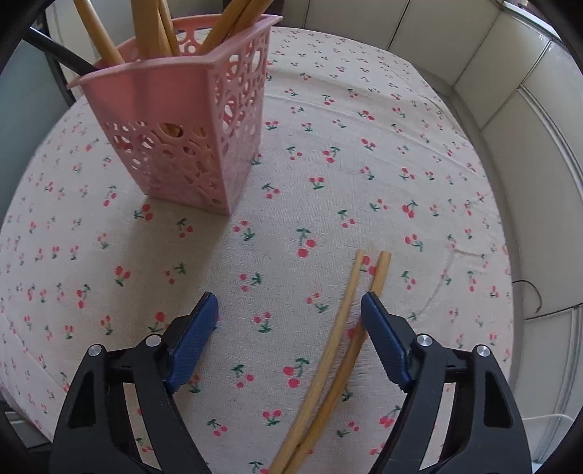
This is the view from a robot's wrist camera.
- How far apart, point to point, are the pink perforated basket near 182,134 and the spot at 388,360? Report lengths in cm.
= 12.6
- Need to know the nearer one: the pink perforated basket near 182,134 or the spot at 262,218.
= pink perforated basket near 182,134
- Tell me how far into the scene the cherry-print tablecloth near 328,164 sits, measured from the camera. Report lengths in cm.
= 16.2
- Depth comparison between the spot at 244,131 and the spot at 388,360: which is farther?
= spot at 244,131
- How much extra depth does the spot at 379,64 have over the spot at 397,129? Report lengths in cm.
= 5.6
